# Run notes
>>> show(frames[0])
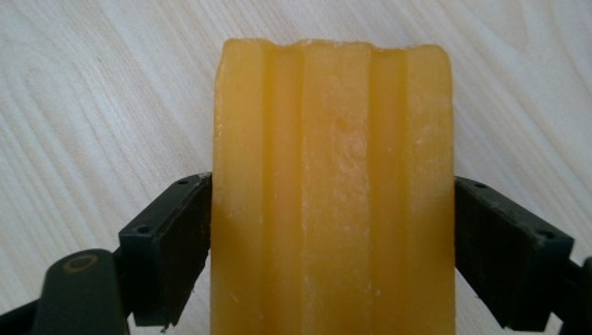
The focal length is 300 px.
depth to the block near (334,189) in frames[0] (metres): 0.07
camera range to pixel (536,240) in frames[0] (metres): 0.06
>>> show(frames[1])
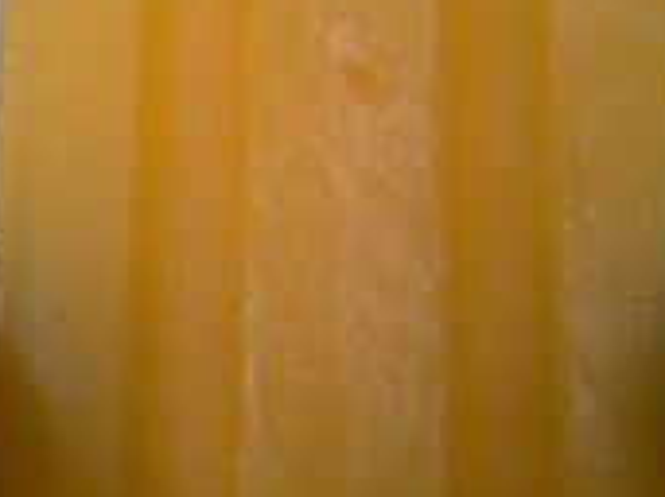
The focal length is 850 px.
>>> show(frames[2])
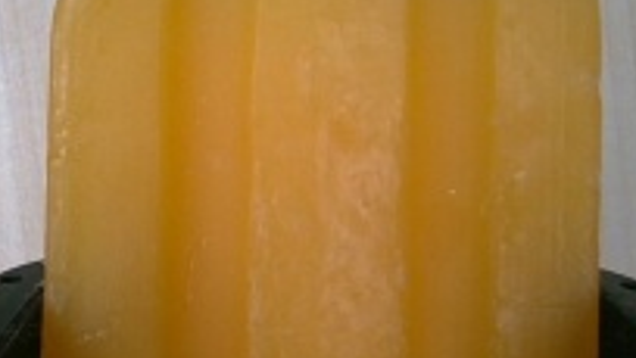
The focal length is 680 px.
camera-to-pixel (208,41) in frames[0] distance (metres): 0.12
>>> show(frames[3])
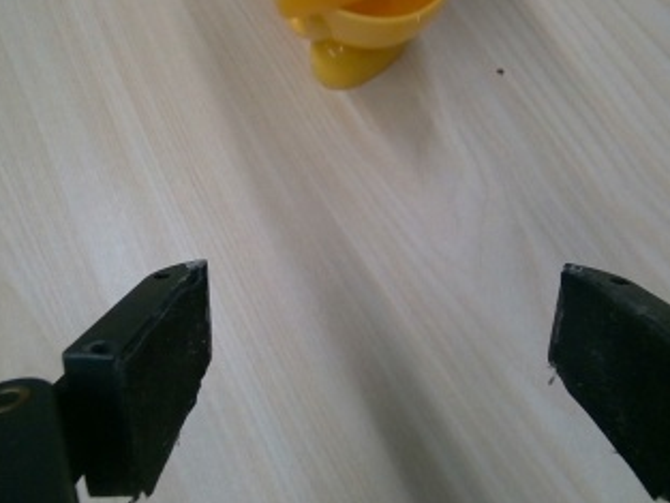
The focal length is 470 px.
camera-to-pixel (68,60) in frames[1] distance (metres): 0.08
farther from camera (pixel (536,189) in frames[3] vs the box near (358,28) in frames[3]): pixel (536,189) in frames[3]
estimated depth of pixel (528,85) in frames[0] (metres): 0.12
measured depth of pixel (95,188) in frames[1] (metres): 0.07
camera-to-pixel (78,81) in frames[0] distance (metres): 0.11
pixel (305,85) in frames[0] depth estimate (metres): 0.08
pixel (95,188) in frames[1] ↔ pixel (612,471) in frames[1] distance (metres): 0.05
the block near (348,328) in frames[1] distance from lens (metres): 0.08
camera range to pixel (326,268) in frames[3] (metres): 0.18
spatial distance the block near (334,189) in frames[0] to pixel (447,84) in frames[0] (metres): 0.05
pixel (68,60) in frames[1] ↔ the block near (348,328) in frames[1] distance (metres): 0.04
